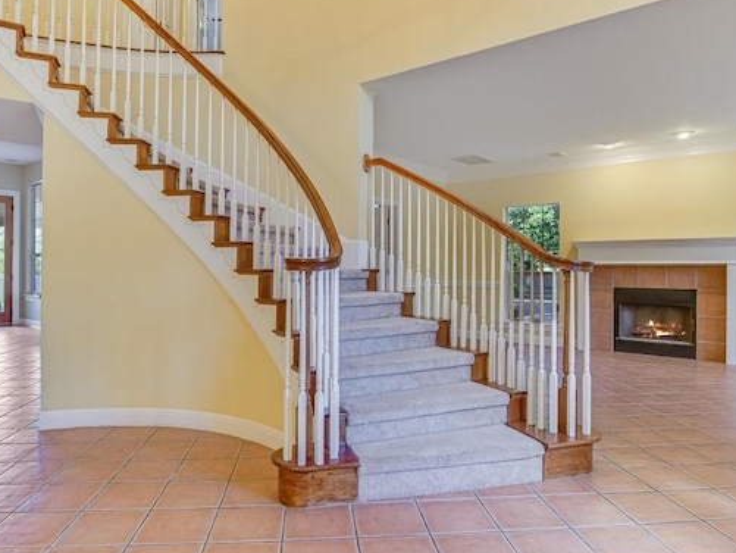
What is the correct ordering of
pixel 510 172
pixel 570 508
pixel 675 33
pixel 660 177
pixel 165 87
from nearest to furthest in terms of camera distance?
1. pixel 570 508
2. pixel 675 33
3. pixel 165 87
4. pixel 660 177
5. pixel 510 172

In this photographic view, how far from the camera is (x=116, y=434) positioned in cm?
364

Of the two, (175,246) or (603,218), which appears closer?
(175,246)

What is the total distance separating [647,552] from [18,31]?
4841 millimetres

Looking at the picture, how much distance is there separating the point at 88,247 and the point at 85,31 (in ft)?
6.15

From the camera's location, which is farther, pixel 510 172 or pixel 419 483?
pixel 510 172

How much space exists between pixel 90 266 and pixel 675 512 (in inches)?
153

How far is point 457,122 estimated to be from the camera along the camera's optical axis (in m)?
5.42

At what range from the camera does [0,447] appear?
3.31m

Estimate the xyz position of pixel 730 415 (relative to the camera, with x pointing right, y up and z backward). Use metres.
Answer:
(2.87, -1.10, -4.24)

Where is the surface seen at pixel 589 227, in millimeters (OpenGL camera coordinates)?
(3131, 701, -7430)

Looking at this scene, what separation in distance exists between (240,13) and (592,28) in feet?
10.7

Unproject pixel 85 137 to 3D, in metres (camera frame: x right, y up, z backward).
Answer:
(-2.03, 1.00, -3.68)

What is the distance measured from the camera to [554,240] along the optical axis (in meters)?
7.83

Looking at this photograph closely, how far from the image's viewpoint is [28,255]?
9291 mm

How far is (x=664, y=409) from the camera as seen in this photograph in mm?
4391

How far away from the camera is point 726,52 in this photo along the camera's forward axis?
362 cm

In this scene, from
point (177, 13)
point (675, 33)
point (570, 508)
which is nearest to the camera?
point (570, 508)

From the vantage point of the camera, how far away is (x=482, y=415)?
10.5 feet

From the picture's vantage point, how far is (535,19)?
3.26 m

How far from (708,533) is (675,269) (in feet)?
17.1

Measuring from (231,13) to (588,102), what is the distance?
3.46 m

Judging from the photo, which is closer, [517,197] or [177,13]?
[177,13]
